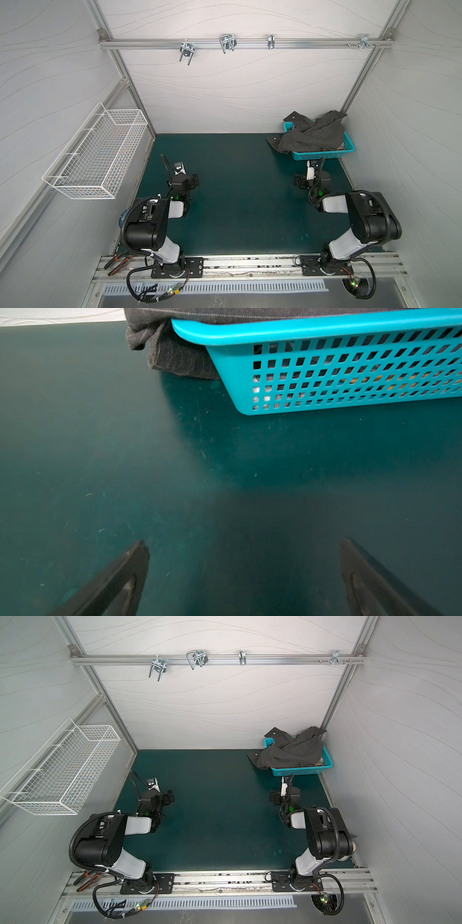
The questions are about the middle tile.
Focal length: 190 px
The left/right displacement of the basket at (377, 370) relative to the tool tip is 0.12 m right.
Ignoring sideways offset, the basket at (377, 370) is ahead of the fingertips along the gripper's axis by 0.11 m.
The TCP, moving up or down in the tool frame to center on the basket at (377, 370), needs to go 0.06 m up.
